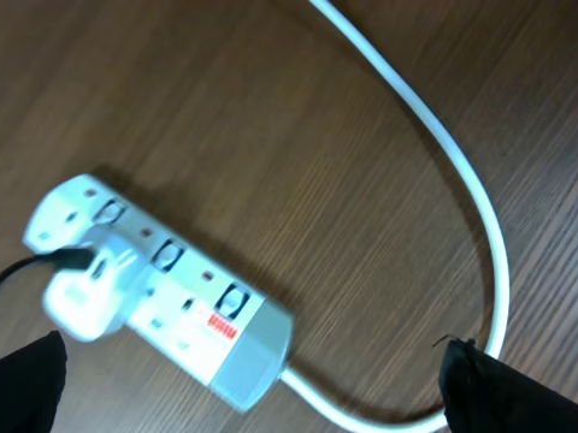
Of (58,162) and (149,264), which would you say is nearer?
(149,264)

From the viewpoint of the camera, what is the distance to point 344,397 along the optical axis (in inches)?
10.02

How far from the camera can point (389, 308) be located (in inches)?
10.15

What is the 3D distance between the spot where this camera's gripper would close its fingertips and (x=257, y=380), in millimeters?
159

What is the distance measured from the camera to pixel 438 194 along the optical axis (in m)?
0.26

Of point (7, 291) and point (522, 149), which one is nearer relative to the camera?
point (522, 149)

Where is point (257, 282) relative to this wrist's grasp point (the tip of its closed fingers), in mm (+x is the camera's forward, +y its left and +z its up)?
(175, 14, -11)

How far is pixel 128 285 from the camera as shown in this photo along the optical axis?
0.23 m

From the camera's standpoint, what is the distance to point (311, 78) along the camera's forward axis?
0.927 ft

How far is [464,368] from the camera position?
0.09 m

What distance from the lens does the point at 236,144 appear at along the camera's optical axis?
0.28 m

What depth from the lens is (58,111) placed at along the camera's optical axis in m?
0.31

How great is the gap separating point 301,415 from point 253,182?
0.16 metres

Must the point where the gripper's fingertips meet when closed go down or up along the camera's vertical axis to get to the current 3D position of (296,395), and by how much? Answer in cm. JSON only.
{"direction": "down", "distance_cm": 8.3}

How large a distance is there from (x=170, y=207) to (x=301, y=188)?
0.322 feet

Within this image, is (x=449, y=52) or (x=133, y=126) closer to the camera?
(x=449, y=52)

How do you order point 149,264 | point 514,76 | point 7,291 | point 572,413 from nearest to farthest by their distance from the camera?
point 572,413
point 149,264
point 514,76
point 7,291

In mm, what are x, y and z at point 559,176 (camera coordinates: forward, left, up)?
(256, -166, 25)

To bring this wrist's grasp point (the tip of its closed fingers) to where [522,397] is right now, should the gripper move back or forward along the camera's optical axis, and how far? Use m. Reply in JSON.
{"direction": "back", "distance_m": 0.023}

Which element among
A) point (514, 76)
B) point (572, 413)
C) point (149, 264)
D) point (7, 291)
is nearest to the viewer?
point (572, 413)

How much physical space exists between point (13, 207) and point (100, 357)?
0.473ft

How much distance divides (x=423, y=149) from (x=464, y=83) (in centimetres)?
5.2

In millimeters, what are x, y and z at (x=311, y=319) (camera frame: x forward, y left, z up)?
(263, -14, -69)

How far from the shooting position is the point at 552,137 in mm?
259

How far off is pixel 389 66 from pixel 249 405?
0.24 meters

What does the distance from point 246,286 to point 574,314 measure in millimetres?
198

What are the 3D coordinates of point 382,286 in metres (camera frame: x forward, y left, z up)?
(0.260, -0.060, -0.046)
